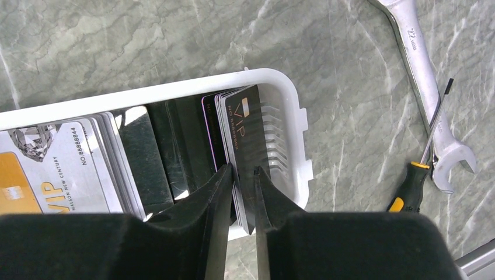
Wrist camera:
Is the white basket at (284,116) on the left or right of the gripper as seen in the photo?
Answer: right
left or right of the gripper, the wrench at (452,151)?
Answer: right
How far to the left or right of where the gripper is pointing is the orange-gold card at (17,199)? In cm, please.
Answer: 14.4 to the left
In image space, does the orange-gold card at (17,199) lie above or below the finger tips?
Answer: below
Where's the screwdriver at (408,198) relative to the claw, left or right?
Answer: right
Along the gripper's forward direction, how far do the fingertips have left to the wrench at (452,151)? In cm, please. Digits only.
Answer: 5.7
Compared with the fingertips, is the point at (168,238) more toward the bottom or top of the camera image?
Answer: bottom
